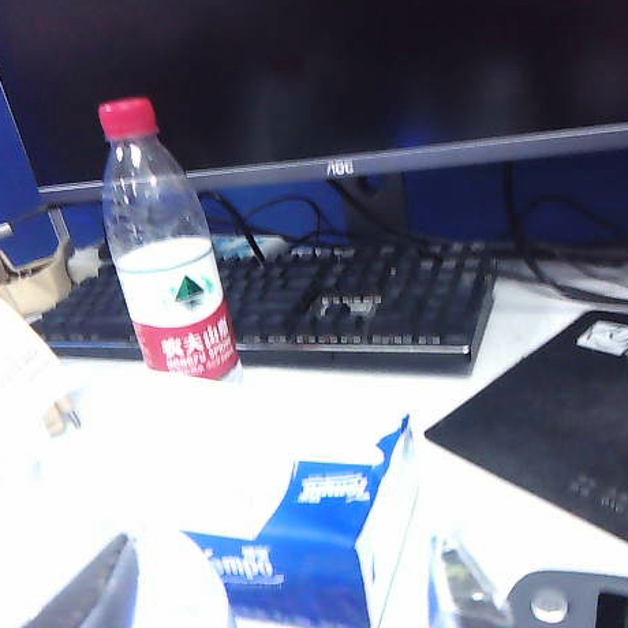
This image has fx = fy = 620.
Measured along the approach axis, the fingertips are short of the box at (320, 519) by 11.5 cm.
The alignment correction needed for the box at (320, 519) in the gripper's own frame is 0.2 cm to the left and 13.8 cm down.
